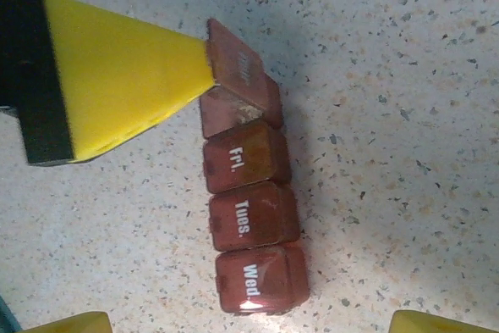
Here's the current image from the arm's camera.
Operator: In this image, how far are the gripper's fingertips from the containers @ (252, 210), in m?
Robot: roughly 0.066 m
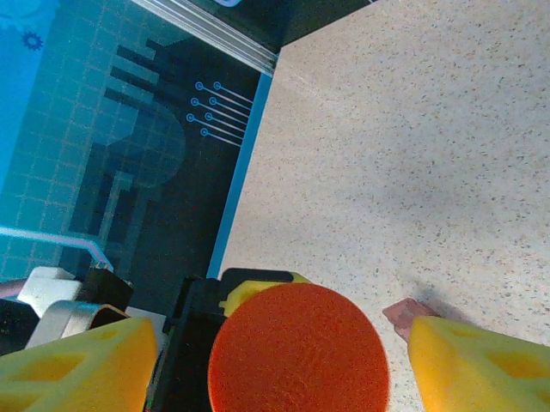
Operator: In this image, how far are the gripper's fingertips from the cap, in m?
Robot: roughly 0.010 m
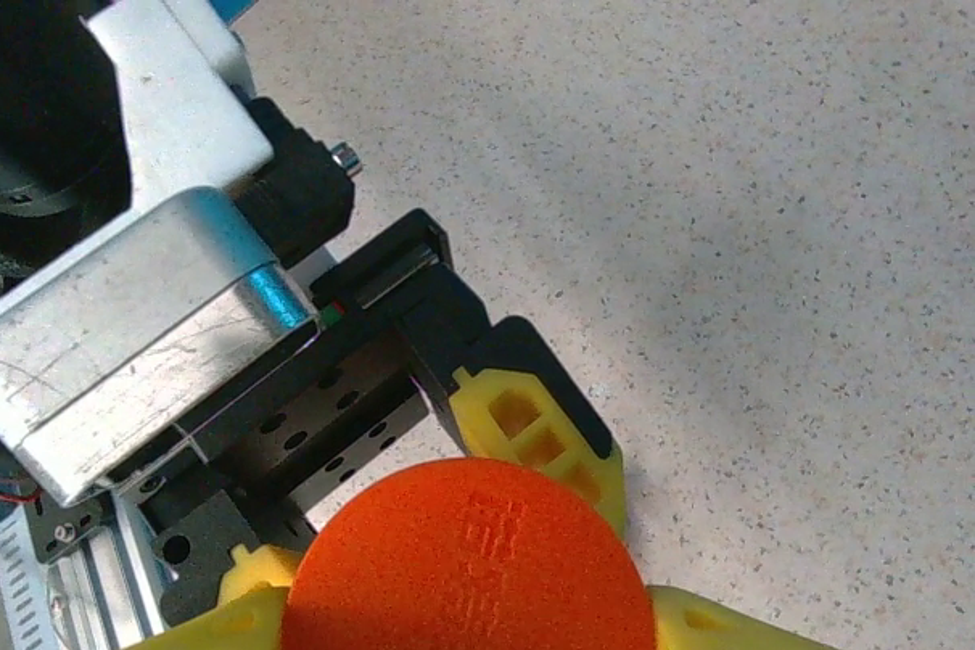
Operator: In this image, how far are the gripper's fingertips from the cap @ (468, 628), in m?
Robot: roughly 0.016 m
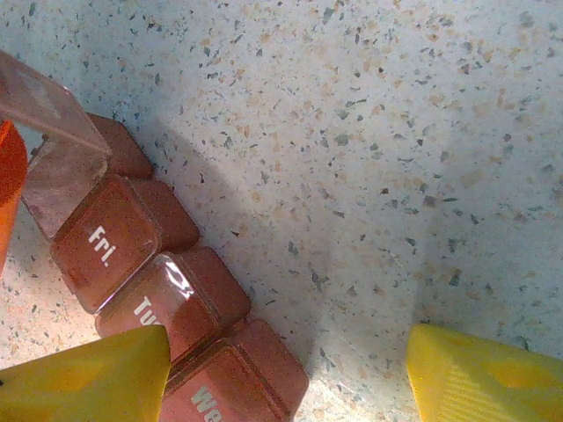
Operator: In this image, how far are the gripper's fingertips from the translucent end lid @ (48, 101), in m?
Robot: roughly 0.096 m
